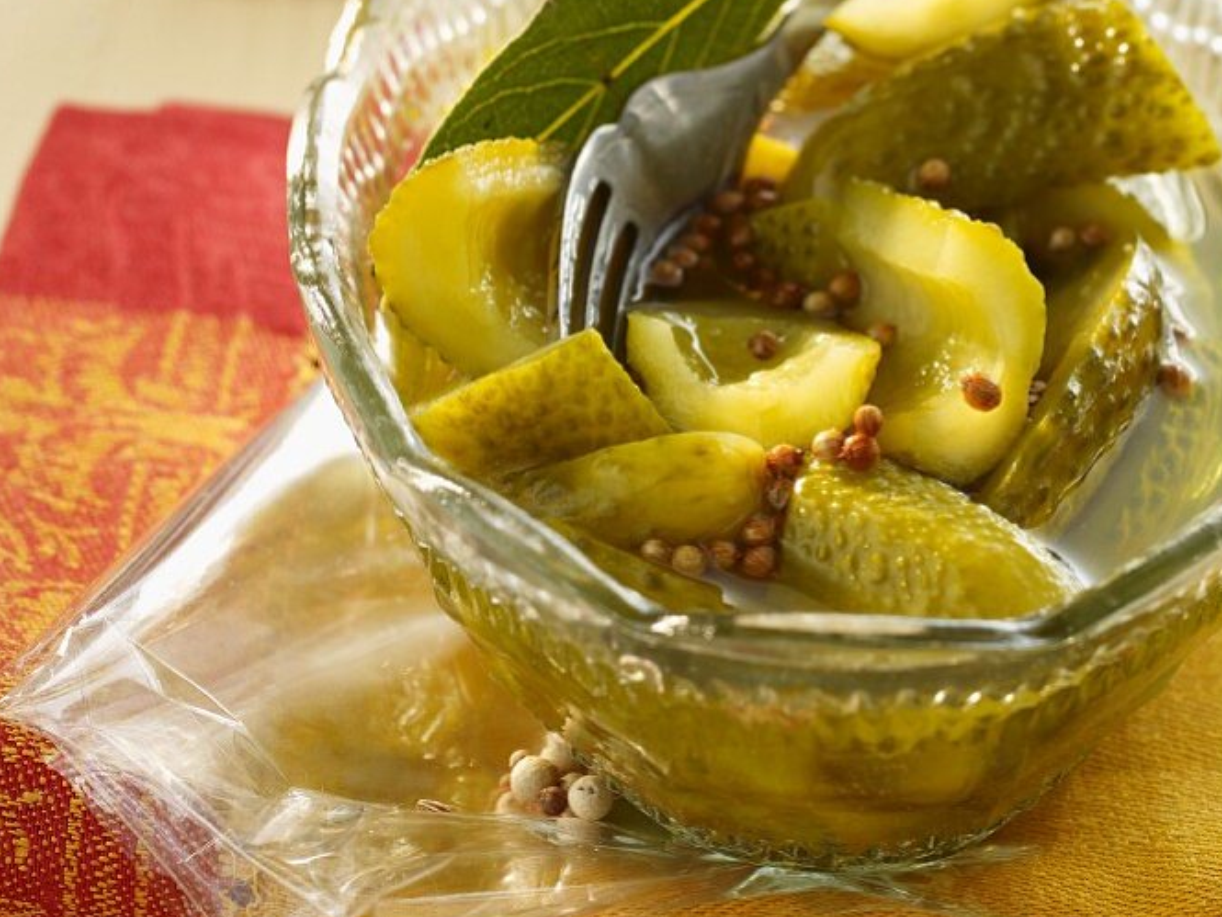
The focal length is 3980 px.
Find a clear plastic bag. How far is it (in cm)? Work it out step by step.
Location: (340, 735)
Opposite edges: (90, 598), (980, 914)
Span in pixels = √((980 − 90)² + (914 − 598)²) = 944 px
Actual span ≈ 12.6 cm
Distance = focal length × actual span ÷ span in pixels = 3980 × 12.6 ÷ 944 = 53.1 cm
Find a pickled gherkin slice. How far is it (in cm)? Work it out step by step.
Location: (1020, 113)
Opposite edges: (802, 149), (1182, 85)
Span in pixels = √((1182 − 802)² + (149 − 85)²) = 385 px
Actual span ≈ 5.3 cm
Distance = focal length × actual span ÷ span in pixels = 3980 × 5.3 ÷ 385 = 54.8 cm
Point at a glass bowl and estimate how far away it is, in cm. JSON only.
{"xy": [833, 680], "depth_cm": 47.1}
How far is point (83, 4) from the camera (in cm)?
71.4
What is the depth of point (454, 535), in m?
0.484
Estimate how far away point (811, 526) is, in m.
0.493
